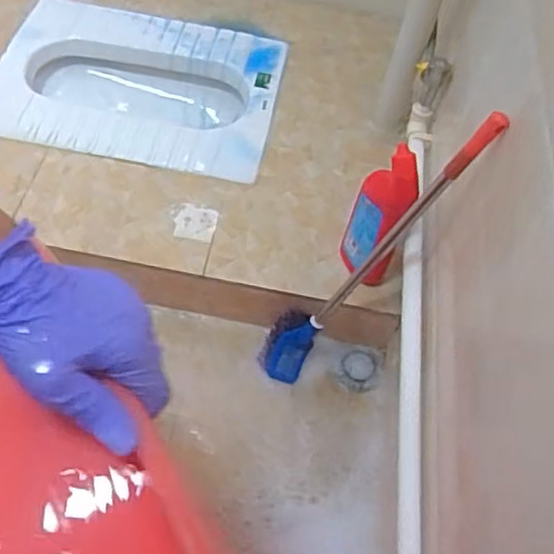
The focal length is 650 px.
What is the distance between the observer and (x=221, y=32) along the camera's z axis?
1.214m

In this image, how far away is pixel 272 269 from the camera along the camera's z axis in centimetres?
95.0

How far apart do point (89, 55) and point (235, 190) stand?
0.421m

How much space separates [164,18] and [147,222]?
1.605 ft

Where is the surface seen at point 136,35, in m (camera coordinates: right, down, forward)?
(-0.262, -0.449, 1.197)

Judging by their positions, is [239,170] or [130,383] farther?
[239,170]

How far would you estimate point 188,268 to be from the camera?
3.079ft

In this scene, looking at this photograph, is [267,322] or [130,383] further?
[267,322]

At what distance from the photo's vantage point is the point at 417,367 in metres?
0.847

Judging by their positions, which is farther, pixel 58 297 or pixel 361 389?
pixel 361 389

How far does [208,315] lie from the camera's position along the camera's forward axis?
3.317 ft

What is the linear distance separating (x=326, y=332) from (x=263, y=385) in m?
0.134

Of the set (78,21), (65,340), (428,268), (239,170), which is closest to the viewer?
(65,340)

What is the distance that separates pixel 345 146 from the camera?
1116mm

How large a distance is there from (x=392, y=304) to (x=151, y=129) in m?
0.501

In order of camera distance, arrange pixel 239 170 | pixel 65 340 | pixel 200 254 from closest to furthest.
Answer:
1. pixel 65 340
2. pixel 200 254
3. pixel 239 170

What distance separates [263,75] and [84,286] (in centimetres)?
91.1

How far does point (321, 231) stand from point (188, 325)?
0.250 meters

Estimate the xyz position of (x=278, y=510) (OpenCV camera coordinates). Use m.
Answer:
(0.002, 0.307, 0.866)

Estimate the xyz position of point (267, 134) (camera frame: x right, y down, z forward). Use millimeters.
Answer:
(-16, -242, 1100)

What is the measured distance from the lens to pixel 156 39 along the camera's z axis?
46.81 inches

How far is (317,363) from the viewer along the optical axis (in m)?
0.985

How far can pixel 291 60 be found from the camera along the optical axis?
3.977 feet
